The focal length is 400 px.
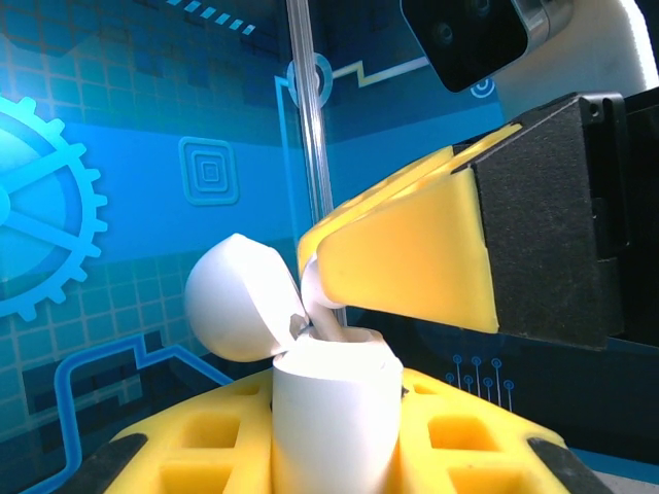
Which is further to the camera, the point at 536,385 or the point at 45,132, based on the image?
the point at 536,385

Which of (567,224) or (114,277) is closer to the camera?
(567,224)

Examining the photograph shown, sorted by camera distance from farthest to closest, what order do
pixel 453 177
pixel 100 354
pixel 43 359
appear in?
pixel 100 354 → pixel 43 359 → pixel 453 177

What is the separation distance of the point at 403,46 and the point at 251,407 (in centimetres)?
82.6

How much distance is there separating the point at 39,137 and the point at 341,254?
560mm

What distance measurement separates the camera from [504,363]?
28.62 inches

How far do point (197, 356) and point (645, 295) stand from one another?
645 millimetres

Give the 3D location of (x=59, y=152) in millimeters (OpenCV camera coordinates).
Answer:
(-347, -120, 510)

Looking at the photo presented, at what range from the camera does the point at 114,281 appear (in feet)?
1.820

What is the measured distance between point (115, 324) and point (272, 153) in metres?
0.441

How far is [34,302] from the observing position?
1.567 feet

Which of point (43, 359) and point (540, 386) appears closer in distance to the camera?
point (43, 359)

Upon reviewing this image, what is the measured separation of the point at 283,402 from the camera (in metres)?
0.059

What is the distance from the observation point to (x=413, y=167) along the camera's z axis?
5.12 inches

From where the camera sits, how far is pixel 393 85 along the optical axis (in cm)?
79.0

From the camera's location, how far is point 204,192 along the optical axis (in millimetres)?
684

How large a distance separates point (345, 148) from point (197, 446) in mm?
843

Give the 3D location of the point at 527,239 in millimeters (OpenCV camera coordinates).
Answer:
(42, -2, 84)

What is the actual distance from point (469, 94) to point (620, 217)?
685mm

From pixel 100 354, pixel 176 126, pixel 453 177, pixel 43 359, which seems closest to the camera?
pixel 453 177

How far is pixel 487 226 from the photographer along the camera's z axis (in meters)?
0.081

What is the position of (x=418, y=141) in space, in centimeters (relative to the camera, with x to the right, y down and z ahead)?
(17.2, -20.3, 77.4)

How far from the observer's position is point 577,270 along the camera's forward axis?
88 millimetres
